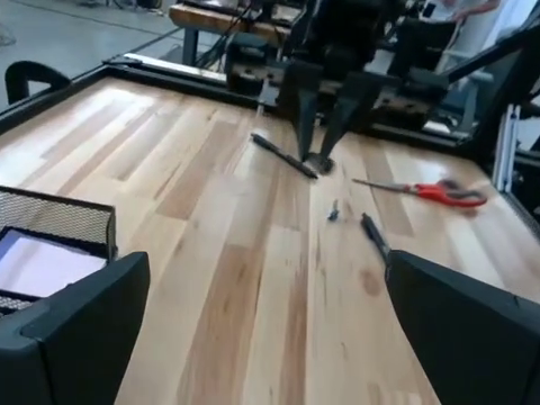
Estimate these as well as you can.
**Question:** Where along the depth axis is the spot at (369,104), counting from the camera, in mm?
**Answer:** 293 mm.

**Question:** Roughly how much farther back than the spot at (197,348) is the spot at (149,102), in mm?
**Answer:** 368 mm.

**Question:** what depth is the spot at (118,219) at
Use mm.
**Answer:** 368 mm.

**Question:** How far away does the spot at (417,316) sit from the point where this was shot, in mm?
**Answer:** 95 mm.

**Question:** Which is more close to camera, the spot at (108,177) or the spot at (208,268)?
**Answer:** The spot at (208,268).

**Question:** Tell me how far it is between the spot at (118,219) and the spot at (149,102). Use mm.
**Answer:** 338 mm.

